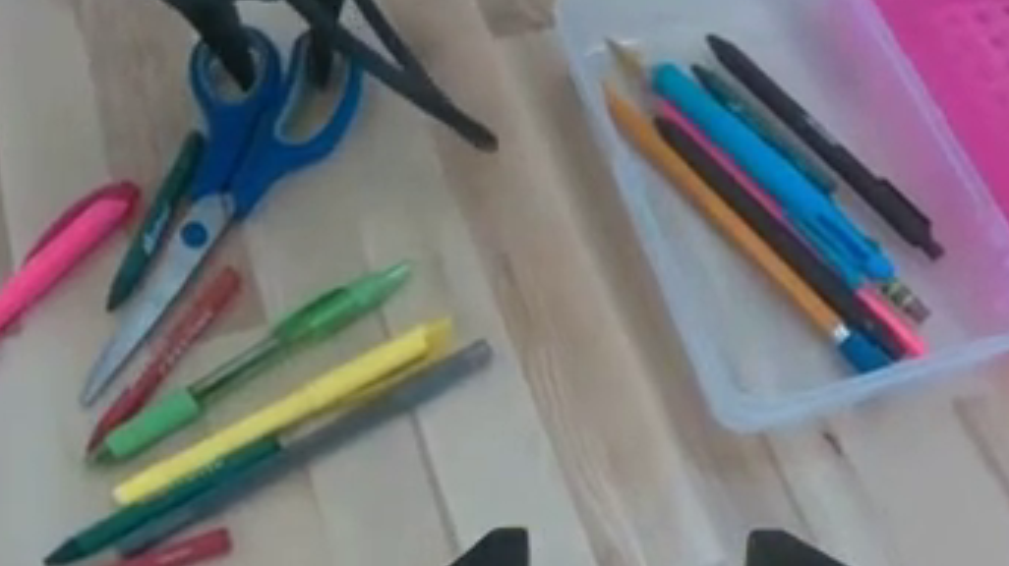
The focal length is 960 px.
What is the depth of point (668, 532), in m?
0.348
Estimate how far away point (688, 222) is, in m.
0.404
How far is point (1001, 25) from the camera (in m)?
0.456
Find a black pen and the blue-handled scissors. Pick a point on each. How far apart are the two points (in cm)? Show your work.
Black pen: pixel (895, 207), depth ≈ 39.4 cm
Blue-handled scissors: pixel (261, 145), depth ≈ 40.2 cm
Offset across the image ≈ 26.5 cm
Depth offset = 40.2 - 39.4 = 0.8 cm
Total distance = √(offset across the image² + depth offset²) = √(26.5² + 0.8²) = 26.5 cm
